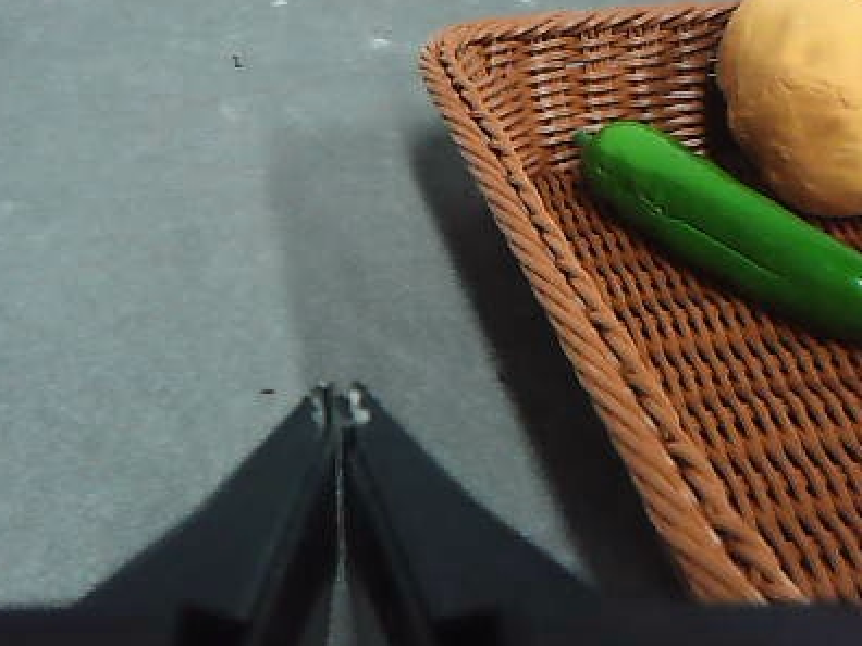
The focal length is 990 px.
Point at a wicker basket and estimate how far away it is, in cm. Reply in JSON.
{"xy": [604, 346], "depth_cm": 22.3}
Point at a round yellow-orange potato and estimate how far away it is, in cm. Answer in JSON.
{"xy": [828, 94], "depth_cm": 33.1}
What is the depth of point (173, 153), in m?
0.43
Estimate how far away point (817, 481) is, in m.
0.26
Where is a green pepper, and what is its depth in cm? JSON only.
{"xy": [760, 240], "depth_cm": 30.6}
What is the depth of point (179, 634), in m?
0.06
